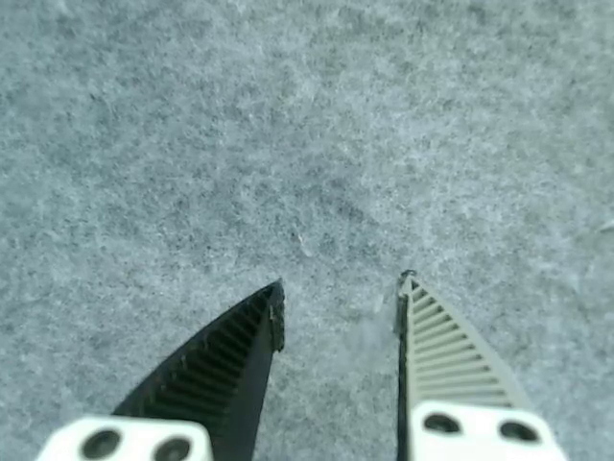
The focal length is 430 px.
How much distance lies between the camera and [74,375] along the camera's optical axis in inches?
5.94

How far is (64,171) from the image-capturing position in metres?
0.14

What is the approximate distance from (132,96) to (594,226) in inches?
5.77

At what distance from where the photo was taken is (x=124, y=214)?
0.14 m

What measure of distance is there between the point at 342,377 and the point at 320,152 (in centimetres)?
7.3

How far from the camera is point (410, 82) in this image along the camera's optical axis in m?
0.13

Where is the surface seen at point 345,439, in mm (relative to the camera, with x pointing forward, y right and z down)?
(145, 13, 69)

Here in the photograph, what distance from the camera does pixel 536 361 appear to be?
137 millimetres

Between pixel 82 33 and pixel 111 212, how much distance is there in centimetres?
5.6

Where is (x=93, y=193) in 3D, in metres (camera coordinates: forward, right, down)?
(0.142, -0.069, -0.012)

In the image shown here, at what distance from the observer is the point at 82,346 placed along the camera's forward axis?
149mm

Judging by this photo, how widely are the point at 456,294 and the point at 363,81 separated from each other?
0.07 meters

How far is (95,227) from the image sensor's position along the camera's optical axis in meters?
0.14

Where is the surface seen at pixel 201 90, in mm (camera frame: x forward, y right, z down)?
(134, -32, -43)

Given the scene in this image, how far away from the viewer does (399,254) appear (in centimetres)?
13.6

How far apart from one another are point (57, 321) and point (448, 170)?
138 mm

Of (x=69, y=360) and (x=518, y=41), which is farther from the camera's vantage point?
(x=69, y=360)

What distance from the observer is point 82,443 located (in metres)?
0.07

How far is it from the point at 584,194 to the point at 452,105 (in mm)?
48
